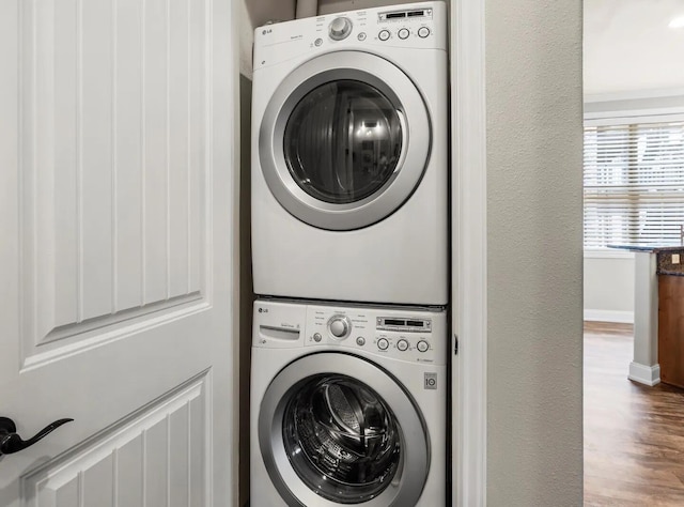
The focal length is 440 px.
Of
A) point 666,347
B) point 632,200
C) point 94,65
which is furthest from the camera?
point 632,200

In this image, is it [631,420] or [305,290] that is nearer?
[305,290]

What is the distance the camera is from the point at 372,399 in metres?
1.40

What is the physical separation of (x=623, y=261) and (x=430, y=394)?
16.7 ft

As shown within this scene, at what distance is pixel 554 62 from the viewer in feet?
3.11

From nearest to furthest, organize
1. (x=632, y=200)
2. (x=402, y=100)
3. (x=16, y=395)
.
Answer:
1. (x=16, y=395)
2. (x=402, y=100)
3. (x=632, y=200)

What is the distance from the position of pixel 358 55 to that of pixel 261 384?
105 centimetres

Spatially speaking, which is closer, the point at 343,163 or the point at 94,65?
the point at 94,65

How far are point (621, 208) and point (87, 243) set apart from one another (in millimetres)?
5801

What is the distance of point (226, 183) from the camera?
1.25 m

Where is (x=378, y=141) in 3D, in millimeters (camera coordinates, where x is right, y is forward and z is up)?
(111, 1323, 336)

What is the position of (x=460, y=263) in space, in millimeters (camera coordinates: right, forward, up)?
(279, 1039, -24)

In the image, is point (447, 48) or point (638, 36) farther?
point (638, 36)

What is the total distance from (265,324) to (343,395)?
1.13 ft

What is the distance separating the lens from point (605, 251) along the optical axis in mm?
5273

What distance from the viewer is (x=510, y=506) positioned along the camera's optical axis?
100 cm

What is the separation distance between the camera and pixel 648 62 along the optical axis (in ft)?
13.8

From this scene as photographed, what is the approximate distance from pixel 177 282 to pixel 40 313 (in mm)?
353

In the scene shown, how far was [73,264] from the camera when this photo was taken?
2.49 ft

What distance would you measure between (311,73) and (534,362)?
101 centimetres

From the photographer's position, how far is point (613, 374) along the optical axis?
11.2ft

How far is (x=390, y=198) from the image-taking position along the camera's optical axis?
127 centimetres

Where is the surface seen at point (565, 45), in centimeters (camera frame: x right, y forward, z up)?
(48, 94, 45)
